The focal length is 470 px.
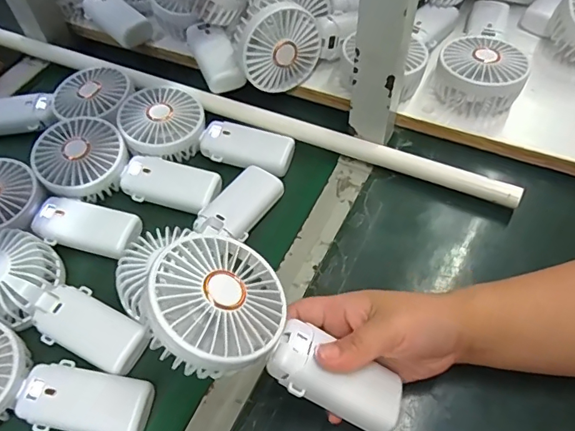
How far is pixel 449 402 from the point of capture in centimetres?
34.6

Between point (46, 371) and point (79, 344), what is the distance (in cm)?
3.0

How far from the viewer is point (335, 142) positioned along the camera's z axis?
490 mm

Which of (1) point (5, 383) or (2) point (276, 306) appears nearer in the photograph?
(2) point (276, 306)

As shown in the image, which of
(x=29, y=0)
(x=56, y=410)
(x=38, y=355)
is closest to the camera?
(x=56, y=410)

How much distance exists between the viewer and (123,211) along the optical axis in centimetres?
45.5

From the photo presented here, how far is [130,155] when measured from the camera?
1.624 feet

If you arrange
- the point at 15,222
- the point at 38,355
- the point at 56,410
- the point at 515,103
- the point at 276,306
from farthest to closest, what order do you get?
the point at 515,103, the point at 15,222, the point at 38,355, the point at 56,410, the point at 276,306

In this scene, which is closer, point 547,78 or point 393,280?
point 393,280

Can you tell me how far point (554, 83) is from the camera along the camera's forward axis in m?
0.521

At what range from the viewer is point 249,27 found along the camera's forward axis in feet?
1.543

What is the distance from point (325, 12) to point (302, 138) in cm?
14.6

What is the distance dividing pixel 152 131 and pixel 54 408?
0.917ft

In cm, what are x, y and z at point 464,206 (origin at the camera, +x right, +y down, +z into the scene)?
(17.0, -0.8, 45.4)

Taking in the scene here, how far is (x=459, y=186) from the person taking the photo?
17.81 inches

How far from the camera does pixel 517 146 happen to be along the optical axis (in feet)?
1.530

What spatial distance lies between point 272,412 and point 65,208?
0.875 feet

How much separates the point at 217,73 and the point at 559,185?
1.202 feet

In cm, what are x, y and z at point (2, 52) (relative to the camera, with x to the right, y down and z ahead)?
(-35.5, -20.2, 60.7)

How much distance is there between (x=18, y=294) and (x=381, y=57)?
358mm

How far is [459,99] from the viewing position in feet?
1.609

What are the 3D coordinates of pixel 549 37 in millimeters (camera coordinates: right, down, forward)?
(296, -201, 548)

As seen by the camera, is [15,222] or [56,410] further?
[15,222]
